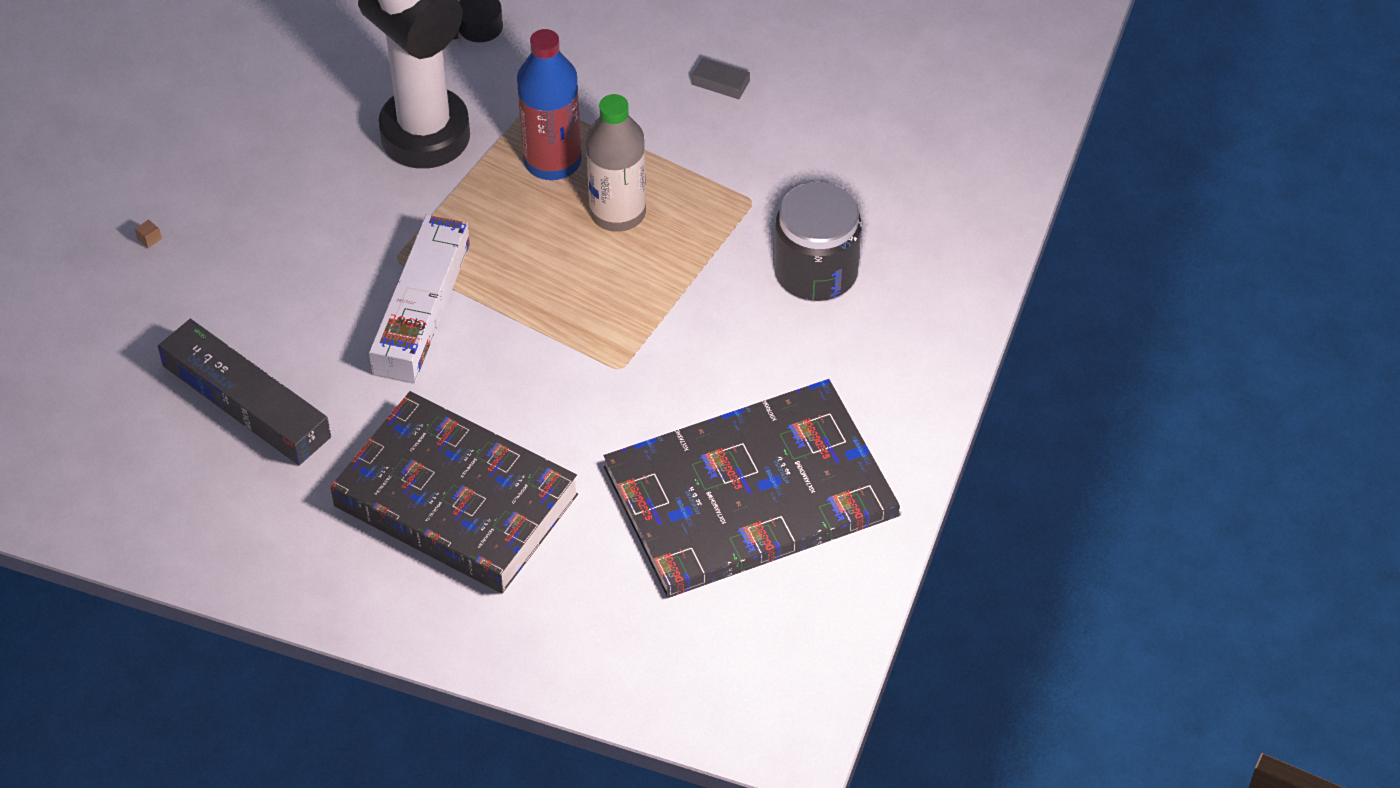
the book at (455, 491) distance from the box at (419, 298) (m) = 0.24
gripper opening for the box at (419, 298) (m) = 0.05
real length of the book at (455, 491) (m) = 0.20
